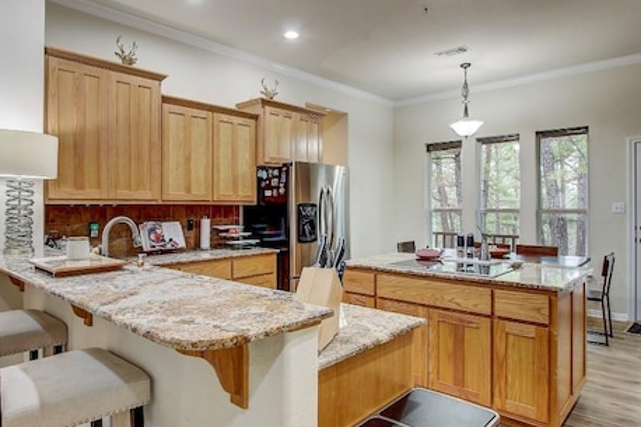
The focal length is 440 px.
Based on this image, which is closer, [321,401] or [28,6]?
[321,401]

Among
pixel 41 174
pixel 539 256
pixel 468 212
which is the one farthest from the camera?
pixel 468 212

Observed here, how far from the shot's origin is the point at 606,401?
3.06m

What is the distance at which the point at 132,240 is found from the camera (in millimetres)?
3714

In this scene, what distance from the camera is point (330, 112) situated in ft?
19.2

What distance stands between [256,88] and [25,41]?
2.39 metres

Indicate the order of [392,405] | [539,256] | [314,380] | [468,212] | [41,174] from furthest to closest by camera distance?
1. [468,212]
2. [539,256]
3. [41,174]
4. [392,405]
5. [314,380]

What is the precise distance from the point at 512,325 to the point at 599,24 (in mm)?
3043

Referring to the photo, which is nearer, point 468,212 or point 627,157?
point 627,157

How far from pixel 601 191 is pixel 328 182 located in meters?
3.15

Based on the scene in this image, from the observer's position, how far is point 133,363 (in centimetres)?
158

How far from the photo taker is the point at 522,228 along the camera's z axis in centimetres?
565

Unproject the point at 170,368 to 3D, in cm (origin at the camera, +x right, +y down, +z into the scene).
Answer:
(-49, 51, 141)

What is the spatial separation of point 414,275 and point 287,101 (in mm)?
2898

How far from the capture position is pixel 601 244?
5.20m

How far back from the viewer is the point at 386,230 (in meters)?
6.72

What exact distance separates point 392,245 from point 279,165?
3011mm

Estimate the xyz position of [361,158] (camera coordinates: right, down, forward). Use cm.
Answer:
(57, -77, 618)

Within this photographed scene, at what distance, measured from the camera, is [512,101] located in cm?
572

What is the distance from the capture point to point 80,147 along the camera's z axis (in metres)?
2.99

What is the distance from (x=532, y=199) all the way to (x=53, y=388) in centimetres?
551

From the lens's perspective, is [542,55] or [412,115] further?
[412,115]

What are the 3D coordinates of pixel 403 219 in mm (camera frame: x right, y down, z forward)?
(1243, 81, 6706)
